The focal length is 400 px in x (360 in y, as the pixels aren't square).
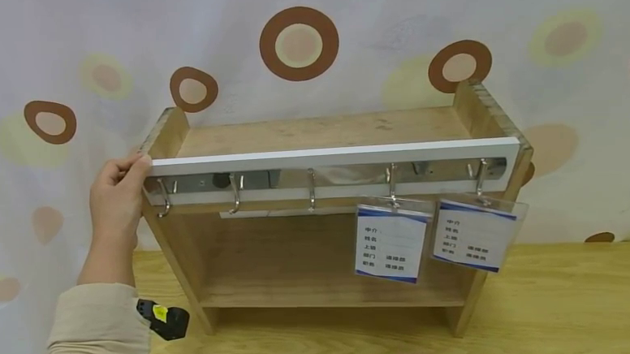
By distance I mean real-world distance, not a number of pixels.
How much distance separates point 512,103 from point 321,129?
0.255 meters

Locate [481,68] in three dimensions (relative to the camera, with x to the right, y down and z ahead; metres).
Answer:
(0.208, -0.150, 0.556)

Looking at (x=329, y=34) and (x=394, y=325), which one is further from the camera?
(x=394, y=325)

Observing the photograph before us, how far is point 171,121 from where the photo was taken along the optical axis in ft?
1.699

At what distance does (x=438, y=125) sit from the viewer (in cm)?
54.5

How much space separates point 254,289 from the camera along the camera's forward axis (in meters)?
0.573

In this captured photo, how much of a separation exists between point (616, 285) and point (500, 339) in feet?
0.741

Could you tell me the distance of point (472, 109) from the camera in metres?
0.501

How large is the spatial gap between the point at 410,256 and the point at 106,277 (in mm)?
299

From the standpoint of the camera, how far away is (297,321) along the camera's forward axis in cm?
64.3

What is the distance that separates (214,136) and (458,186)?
0.326m

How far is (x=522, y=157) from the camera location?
1.294 feet

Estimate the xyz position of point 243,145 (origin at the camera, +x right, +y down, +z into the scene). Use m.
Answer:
(-0.095, -0.047, 0.528)

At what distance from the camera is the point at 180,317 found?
35.7cm

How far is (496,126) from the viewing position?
0.438 metres

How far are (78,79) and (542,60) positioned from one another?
60.3 centimetres

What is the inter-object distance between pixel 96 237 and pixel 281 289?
30.0 cm

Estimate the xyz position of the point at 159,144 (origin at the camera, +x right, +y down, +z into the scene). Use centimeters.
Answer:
(-19.2, -4.5, 48.1)

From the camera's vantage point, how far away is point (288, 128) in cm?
56.7
